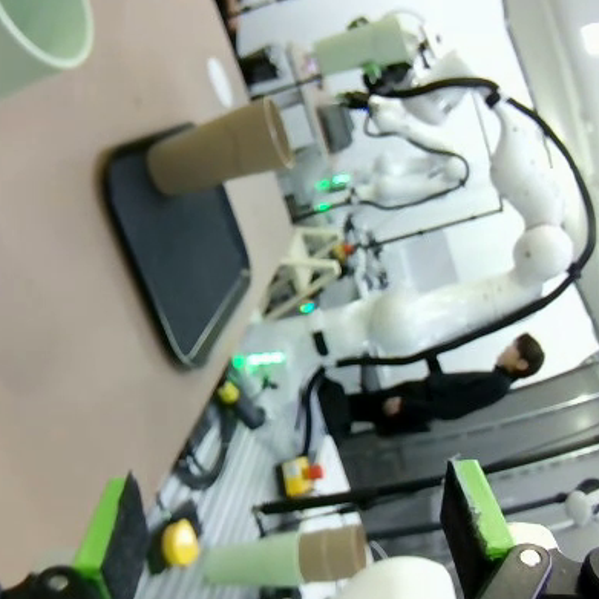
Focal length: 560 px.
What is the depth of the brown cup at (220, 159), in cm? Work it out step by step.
Physical size ≈ 6.8 cm
Endpoints: (209, 123), (226, 180)
Size in pixels = √((226 - 209)² + (180 - 123)²) = 59 px
Distance from the camera = focal length × physical size / size in pixels = 560 × 6.8 / 59 = 64.5 cm
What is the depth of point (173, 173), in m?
0.636
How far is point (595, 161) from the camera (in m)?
3.131
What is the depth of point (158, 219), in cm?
64.5
